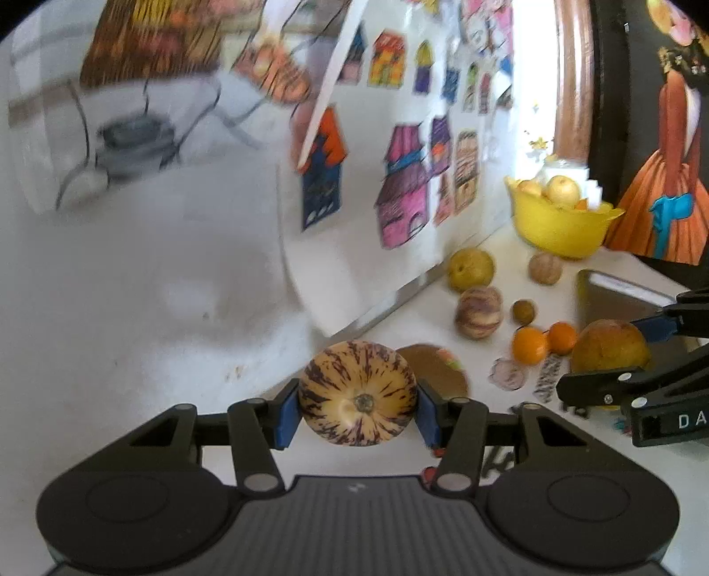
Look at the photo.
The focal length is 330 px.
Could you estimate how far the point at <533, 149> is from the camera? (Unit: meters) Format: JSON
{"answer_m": 0.479}

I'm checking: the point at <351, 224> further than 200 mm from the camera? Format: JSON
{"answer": true}

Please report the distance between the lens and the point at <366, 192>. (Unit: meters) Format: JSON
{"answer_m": 0.243}

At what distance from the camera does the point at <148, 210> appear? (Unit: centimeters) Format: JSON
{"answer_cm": 12.9}

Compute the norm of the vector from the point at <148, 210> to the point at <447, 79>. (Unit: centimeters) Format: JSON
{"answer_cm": 30.0}

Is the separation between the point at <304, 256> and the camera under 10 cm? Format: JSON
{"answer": false}

